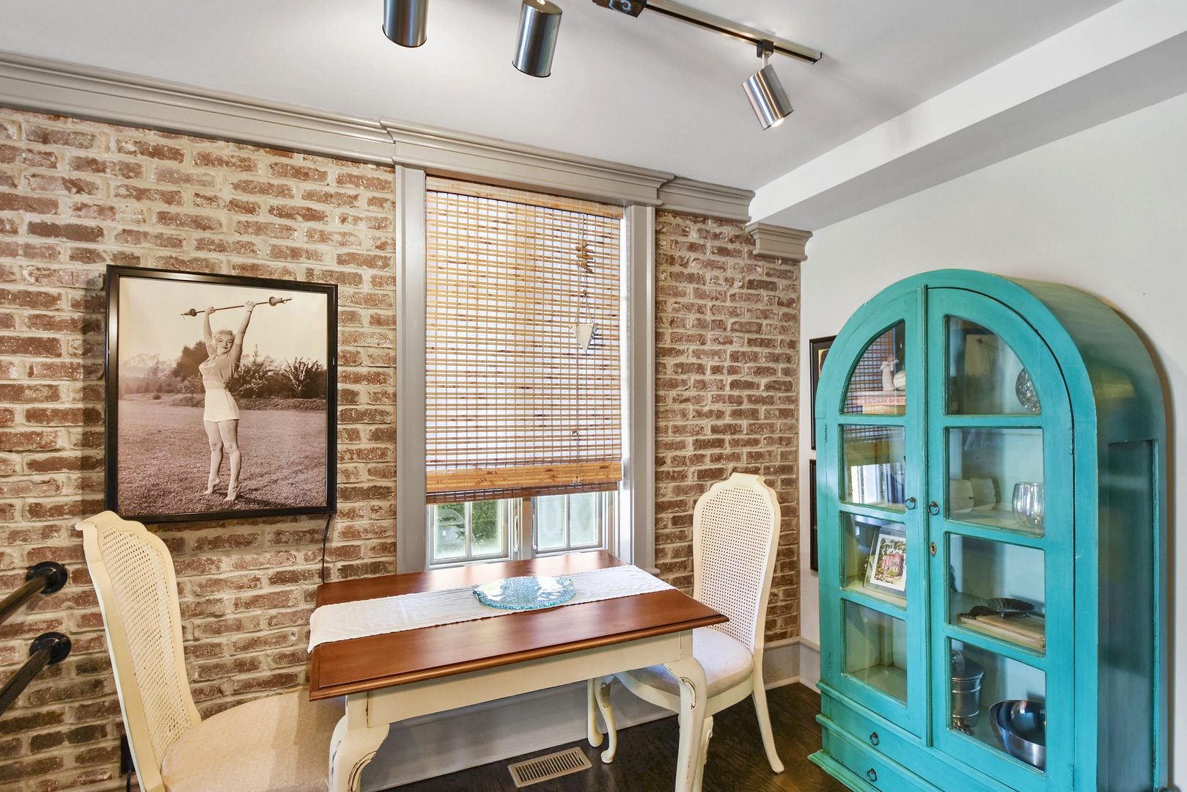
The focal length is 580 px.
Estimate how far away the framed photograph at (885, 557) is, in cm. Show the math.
Opposite edges: (893, 523), (884, 588)
Real size: about 26.1 cm
Size in the image = sqrt((893 - 884)^2 + (588 - 523)^2) = 66 px
Depth = focal length * real size / size in the image = 580 * 26.1 / 66 = 229.4 cm
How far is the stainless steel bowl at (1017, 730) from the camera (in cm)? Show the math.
Opposite edges: (1039, 701), (1039, 769)
Real size: about 21.5 cm
Size in the image = 769 - 701 = 68 px
Depth = focal length * real size / size in the image = 580 * 21.5 / 68 = 183.4 cm
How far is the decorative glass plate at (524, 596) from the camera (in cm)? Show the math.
Opposite edges: (476, 598), (575, 588)
Real size: about 33.3 cm
Size in the image = sqrt((575 - 476)^2 + (598 - 588)^2) = 100 px
Depth = focal length * real size / size in the image = 580 * 33.3 / 100 = 193.1 cm
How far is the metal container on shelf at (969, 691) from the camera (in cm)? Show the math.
Opposite edges: (961, 651), (961, 731)
Real size: about 27.6 cm
Size in the image = 731 - 651 = 80 px
Depth = focal length * real size / size in the image = 580 * 27.6 / 80 = 200.1 cm
